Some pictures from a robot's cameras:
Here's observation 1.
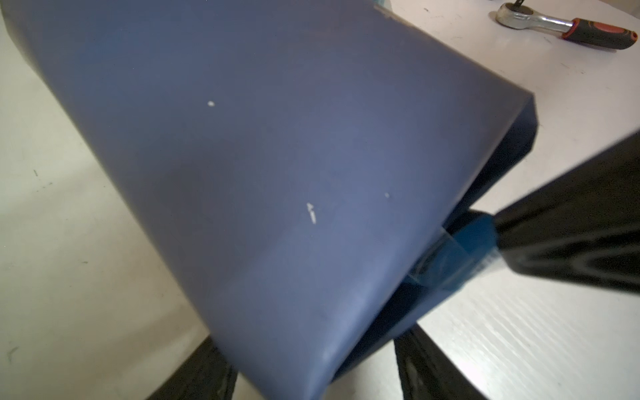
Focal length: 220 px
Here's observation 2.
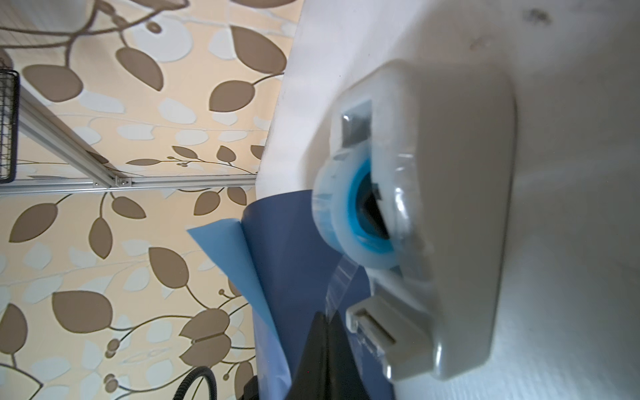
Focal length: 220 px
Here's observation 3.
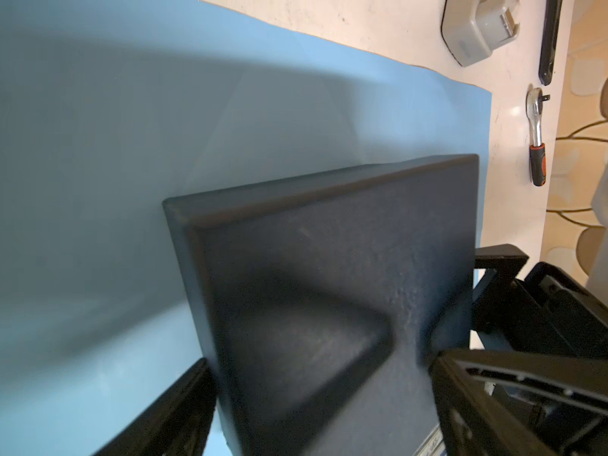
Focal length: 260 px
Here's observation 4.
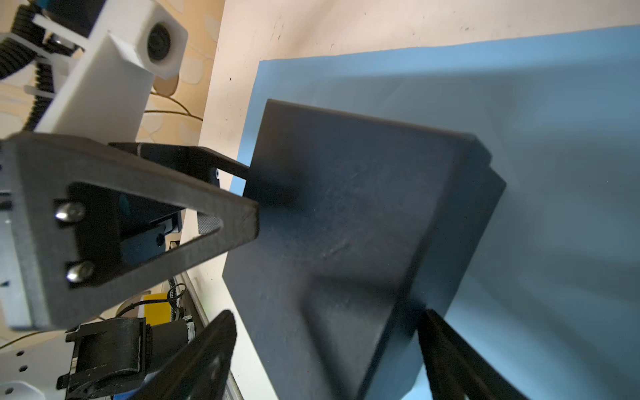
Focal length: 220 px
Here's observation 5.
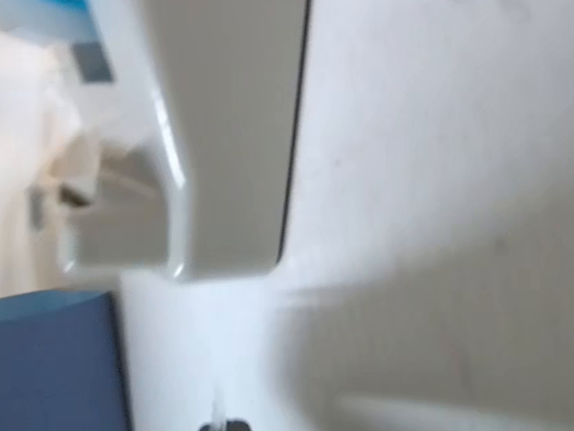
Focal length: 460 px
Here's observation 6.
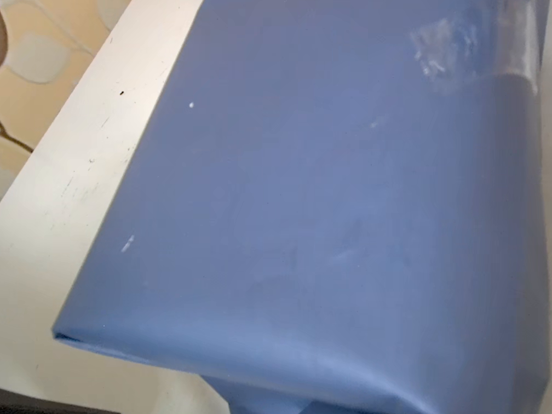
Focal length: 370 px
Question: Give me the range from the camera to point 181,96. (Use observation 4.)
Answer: About 57.0 centimeters.

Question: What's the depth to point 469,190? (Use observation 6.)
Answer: Point 469,190 sits about 6.5 centimeters away.

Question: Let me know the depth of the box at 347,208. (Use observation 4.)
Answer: Somewhere near 9.1 centimeters.

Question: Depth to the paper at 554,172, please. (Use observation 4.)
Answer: It's about 10.3 centimeters away.

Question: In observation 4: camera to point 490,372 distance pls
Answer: Roughly 6.8 centimeters.

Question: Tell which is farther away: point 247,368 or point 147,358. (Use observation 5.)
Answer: I'd go with point 147,358.

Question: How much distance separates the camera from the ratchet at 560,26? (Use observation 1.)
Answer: Estimated at 25.6 centimeters.

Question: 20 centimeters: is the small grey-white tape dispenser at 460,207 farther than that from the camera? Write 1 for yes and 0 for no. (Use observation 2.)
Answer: 0

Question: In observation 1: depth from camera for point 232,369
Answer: Roughly 8.4 centimeters from the viewpoint.

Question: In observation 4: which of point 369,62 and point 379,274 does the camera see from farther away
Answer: Point 369,62, by depth.

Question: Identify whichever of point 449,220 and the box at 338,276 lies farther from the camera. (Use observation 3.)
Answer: Point 449,220, by depth.

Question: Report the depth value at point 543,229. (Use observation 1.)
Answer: It's 5.3 centimeters away.

